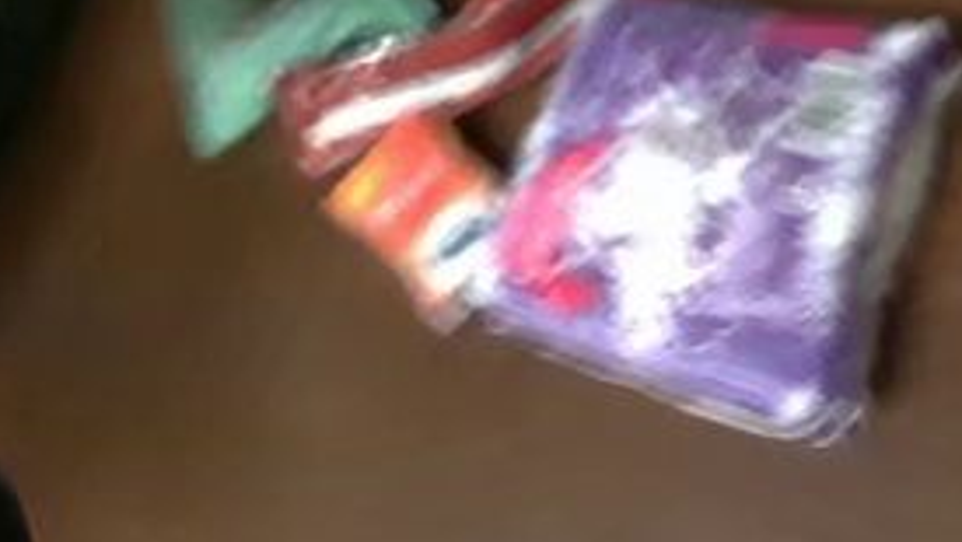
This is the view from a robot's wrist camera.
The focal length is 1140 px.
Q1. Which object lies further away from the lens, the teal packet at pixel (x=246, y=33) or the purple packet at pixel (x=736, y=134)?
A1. the teal packet

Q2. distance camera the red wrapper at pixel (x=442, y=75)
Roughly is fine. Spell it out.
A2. forty-five centimetres

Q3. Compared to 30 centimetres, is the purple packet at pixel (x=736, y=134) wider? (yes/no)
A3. no

